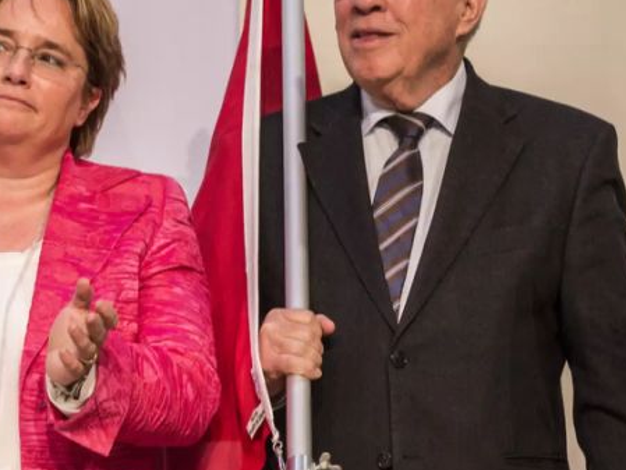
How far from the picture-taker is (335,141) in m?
3.13

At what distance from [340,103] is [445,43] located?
21 cm

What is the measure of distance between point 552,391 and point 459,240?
0.29 m

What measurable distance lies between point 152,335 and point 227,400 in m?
0.22

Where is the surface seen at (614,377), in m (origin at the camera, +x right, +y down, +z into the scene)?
(0.48, 0.23, 2.95)

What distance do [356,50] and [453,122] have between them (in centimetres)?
21

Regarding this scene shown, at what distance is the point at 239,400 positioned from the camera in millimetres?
3052

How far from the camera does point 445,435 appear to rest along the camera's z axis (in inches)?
114

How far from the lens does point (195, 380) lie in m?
2.87

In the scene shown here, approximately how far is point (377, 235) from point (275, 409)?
330 mm

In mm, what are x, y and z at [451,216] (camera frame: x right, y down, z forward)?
(221, -29, 2996)

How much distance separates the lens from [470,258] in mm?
2984

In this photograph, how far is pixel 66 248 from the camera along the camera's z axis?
9.75ft

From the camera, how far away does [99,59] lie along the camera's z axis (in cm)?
319

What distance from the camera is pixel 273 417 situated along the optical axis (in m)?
3.05

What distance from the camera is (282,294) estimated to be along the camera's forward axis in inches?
123

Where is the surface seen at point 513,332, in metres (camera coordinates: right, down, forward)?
(0.32, 0.16, 2.96)

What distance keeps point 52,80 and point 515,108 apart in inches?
30.5
